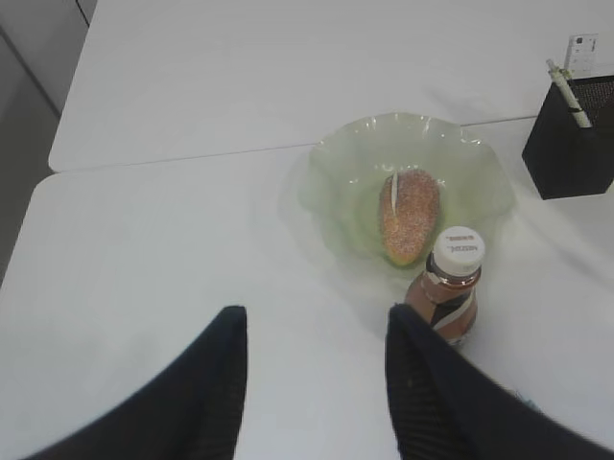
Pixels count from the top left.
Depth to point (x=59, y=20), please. 107.9 centimeters from the camera.
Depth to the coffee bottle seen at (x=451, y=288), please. 33.0 centimeters from the camera.
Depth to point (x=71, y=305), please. 49.9 centimeters from the camera.
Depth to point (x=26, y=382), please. 45.2 centimeters from the camera.
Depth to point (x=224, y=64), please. 73.6 centimeters from the camera.
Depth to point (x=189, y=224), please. 55.0 centimeters from the camera.
